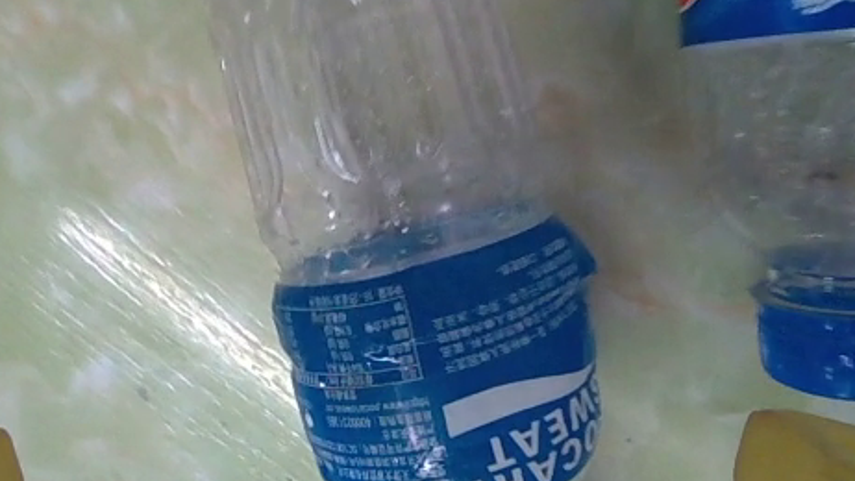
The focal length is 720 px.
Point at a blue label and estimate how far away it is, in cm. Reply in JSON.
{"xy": [450, 393], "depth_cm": 12.5}
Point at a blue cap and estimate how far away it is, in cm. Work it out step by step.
Pixel: (828, 352)
Edge pixels: (842, 398), (845, 306)
Span in pixels = √((845 − 842)² + (398 − 306)²) = 92 px
True span ≈ 1.8 cm
Depth = focal length × true span / span in pixels = 720 × 1.8 / 92 = 14.1 cm
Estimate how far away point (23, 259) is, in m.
0.215
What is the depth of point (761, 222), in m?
0.141
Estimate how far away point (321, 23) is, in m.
0.130
